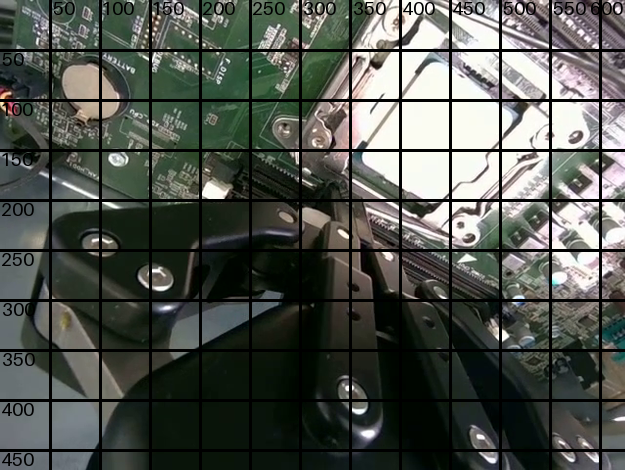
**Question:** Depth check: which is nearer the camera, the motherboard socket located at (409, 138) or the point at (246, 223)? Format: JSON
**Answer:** {"answer": "point at (246, 223)"}

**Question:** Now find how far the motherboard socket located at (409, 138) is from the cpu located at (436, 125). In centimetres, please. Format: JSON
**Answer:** {"answer_cm": 1.0}

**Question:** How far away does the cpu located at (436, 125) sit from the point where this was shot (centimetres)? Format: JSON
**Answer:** {"answer_cm": 13.7}

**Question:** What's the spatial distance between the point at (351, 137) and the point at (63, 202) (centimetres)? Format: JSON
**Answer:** {"answer_cm": 11.9}

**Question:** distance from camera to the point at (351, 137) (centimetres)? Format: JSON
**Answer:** {"answer_cm": 14.1}

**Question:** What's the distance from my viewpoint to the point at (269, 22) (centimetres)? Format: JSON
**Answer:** {"answer_cm": 12.7}

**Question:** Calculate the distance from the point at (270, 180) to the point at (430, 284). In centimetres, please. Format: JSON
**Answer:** {"answer_cm": 7.3}

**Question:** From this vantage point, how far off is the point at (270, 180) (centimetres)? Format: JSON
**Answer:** {"answer_cm": 15.5}

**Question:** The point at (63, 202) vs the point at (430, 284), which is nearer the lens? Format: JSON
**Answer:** {"answer": "point at (430, 284)"}

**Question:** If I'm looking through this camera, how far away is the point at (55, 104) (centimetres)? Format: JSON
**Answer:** {"answer_cm": 14.7}

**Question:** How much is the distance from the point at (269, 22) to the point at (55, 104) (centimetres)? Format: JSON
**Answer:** {"answer_cm": 8.9}

